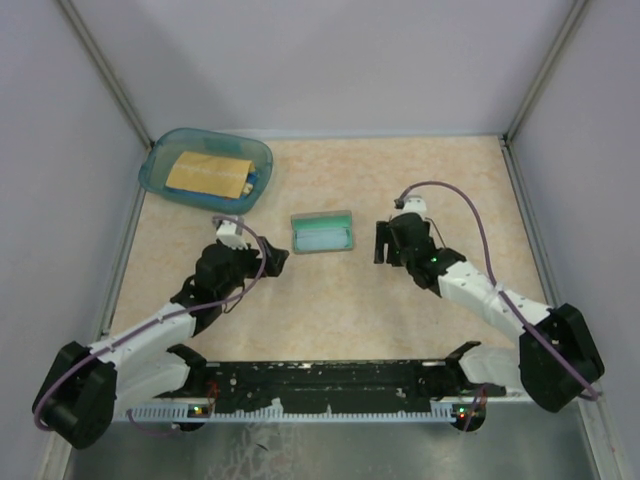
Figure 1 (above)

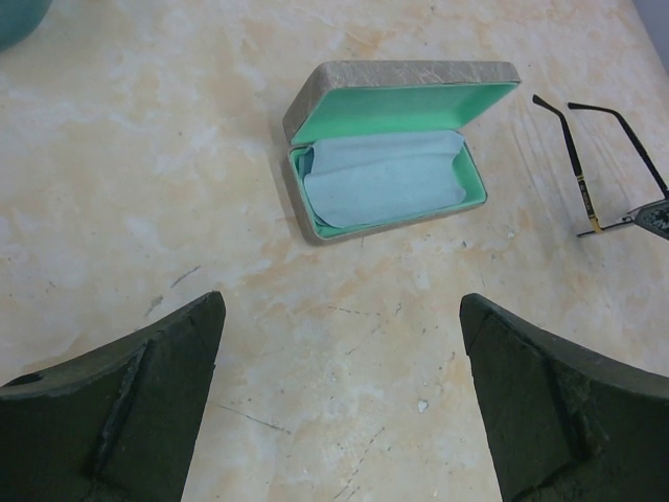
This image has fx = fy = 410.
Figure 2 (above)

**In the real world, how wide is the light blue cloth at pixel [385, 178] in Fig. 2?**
Around 6 centimeters across.

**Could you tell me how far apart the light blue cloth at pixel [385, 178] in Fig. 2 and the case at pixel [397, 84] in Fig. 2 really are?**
I get 9 centimeters.

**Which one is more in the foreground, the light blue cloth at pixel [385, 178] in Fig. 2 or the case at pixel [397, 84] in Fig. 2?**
the case

